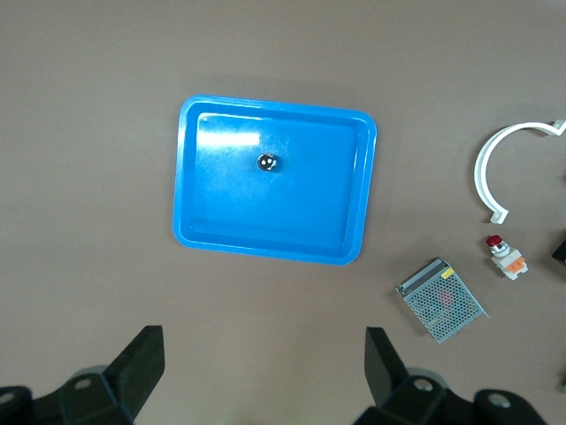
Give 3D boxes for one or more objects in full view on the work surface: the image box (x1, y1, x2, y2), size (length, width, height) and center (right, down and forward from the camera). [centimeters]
1. metal power supply: [397, 258, 486, 343]; [12.7, 9.9, 3.7]; [28.2, 15.7, 61.4] cm
2. blue plastic tray: [172, 96, 377, 265]; [33.1, 26.1, 2.9]; [-1.9, -5.4, 60.3] cm

